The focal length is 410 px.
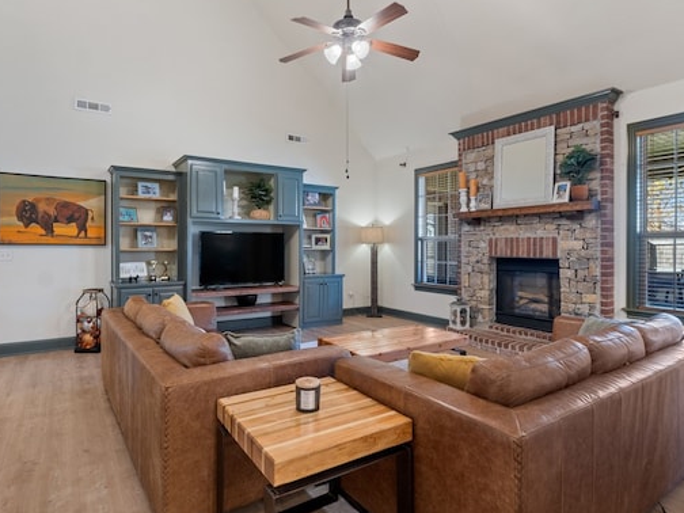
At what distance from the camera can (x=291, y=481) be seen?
1.33 m

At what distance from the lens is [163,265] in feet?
18.5

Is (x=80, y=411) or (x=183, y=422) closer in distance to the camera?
(x=183, y=422)

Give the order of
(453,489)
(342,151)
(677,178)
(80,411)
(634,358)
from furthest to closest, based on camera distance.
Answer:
1. (342,151)
2. (677,178)
3. (80,411)
4. (634,358)
5. (453,489)

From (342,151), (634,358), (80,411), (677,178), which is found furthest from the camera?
(342,151)

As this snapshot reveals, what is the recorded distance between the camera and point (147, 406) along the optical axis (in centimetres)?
193

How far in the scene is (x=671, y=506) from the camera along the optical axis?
2.14 m

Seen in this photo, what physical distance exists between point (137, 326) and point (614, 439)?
8.81 feet

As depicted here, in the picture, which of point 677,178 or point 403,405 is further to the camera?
point 677,178

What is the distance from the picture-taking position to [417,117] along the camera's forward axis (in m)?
6.26

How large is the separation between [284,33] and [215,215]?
3099 mm

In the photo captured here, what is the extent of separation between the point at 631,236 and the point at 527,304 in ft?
4.62

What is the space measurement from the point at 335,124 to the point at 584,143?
155 inches

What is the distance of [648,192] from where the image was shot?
4.30 meters

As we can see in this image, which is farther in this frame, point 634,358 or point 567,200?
point 567,200

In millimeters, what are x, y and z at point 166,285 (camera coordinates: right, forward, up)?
(-2260, 5170, -370)

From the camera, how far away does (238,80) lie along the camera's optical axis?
6.09m

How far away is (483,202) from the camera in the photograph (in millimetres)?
5545

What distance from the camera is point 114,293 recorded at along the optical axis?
4984 mm

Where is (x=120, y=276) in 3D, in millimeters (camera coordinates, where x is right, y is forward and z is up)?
(-2813, 5078, -246)

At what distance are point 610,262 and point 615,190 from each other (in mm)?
772

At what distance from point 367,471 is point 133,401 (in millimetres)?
1327

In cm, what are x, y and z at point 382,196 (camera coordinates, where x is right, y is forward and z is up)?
(73, 759, 113)
